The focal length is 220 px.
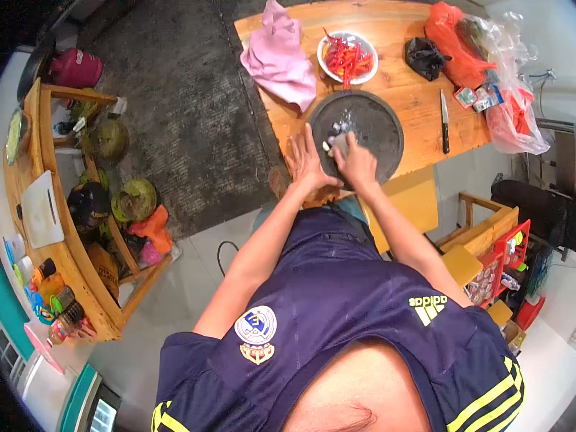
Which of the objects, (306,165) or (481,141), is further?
(481,141)

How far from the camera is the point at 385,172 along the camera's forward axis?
0.526 m

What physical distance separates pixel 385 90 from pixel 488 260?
1.093 metres

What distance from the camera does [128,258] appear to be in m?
1.059

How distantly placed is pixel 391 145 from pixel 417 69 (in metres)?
0.275

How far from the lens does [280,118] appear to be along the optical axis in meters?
0.514

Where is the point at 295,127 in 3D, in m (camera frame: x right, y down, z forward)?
(0.017, -0.221, 0.522)

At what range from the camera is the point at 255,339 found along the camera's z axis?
0.560ft

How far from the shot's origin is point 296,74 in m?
0.464

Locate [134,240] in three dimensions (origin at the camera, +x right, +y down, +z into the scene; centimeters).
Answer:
(-99.7, 15.2, 117.7)

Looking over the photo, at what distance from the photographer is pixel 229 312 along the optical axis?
9.81 inches

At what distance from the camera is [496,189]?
4.485 ft

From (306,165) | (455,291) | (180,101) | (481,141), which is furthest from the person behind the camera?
(180,101)

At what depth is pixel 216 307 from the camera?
26.1 centimetres

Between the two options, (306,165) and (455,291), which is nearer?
(455,291)

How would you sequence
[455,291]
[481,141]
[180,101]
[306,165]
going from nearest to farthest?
[455,291] → [306,165] → [481,141] → [180,101]

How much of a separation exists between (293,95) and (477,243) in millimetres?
1190

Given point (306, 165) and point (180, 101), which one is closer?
point (306, 165)

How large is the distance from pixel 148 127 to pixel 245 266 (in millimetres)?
1264

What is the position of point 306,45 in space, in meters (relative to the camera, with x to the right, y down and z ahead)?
(0.036, -0.454, 0.457)

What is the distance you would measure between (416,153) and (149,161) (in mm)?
1381

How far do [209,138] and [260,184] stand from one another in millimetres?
410

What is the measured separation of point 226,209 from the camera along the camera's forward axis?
1304mm
